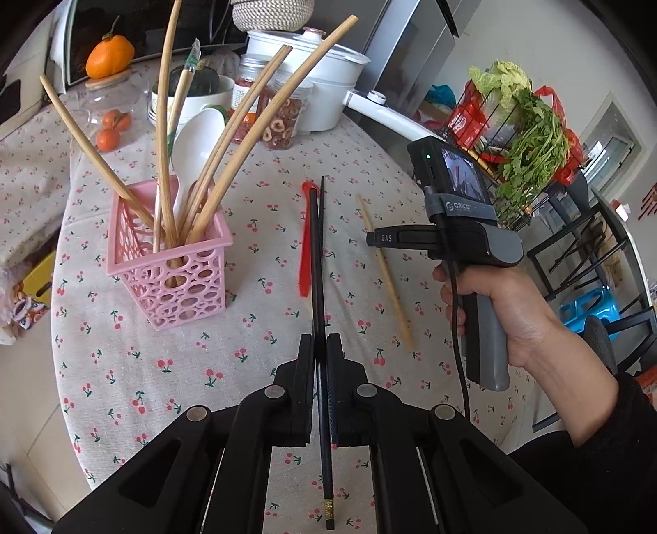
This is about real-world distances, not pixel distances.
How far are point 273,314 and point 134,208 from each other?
0.15 meters

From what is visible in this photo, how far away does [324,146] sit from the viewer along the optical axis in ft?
1.39

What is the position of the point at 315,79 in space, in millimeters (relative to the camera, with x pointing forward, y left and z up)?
(314, 9, 318)

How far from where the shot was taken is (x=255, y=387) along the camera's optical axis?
0.19m

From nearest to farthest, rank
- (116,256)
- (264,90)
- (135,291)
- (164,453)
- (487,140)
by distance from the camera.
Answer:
1. (164,453)
2. (116,256)
3. (135,291)
4. (264,90)
5. (487,140)

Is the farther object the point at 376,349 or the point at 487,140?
the point at 487,140

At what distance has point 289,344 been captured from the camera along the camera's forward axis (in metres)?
0.22

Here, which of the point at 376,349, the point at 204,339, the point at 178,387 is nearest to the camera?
the point at 178,387

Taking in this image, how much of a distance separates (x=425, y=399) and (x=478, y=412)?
3.38 inches

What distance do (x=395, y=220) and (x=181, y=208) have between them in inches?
11.88

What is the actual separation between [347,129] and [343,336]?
46.9 cm

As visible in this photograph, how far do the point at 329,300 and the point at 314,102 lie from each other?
1.102 feet

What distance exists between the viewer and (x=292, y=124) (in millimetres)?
342

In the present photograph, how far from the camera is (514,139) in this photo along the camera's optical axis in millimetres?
335

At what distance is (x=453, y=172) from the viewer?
18.8 cm

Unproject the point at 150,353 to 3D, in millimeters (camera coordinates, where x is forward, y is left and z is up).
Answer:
(171, 143, -64)

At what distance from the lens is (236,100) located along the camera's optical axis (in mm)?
290

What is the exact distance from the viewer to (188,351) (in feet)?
0.61

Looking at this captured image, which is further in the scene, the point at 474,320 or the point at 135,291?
the point at 474,320

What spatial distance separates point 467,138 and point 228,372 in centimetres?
60.2

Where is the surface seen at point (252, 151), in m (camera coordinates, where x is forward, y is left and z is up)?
(0.351, 0.107, 0.197)

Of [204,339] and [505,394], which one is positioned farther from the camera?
[505,394]

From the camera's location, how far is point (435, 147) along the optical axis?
0.19m
